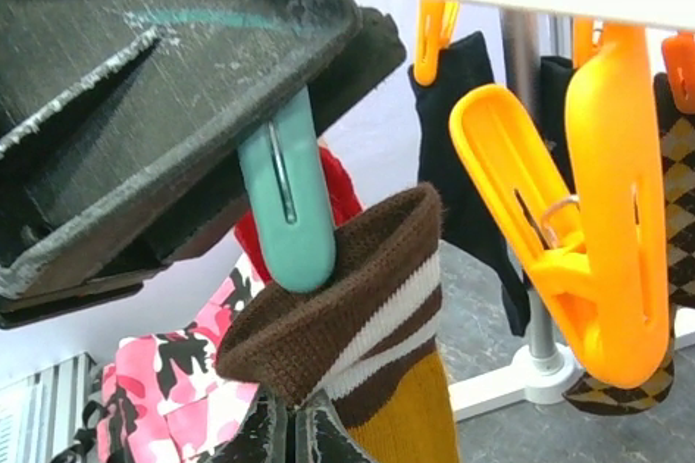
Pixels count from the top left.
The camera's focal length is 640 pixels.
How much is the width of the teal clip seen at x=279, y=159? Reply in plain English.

The estimated width of the teal clip seen at x=279, y=159 is 1.4 cm.

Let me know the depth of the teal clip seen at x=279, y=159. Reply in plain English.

The z-distance from the camera to the teal clip seen at x=279, y=159 is 11.7 cm.

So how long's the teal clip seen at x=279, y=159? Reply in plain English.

The overall length of the teal clip seen at x=279, y=159 works out to 3.3 cm.

